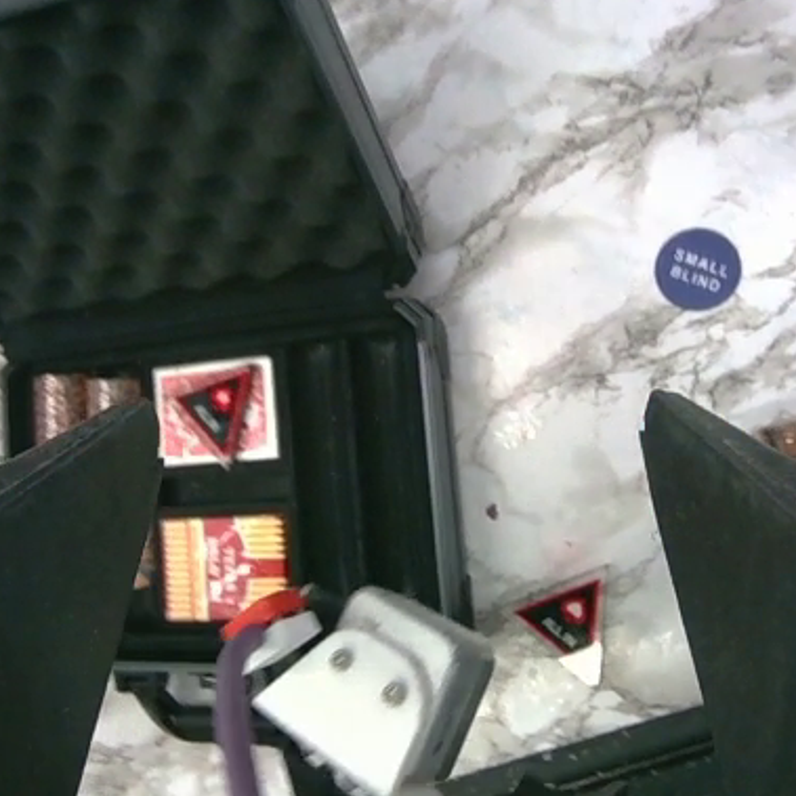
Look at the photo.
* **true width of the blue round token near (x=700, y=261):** 47 millimetres.
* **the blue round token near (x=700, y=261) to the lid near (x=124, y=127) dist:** 329 millimetres.
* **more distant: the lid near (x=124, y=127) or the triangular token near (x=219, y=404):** The triangular token.
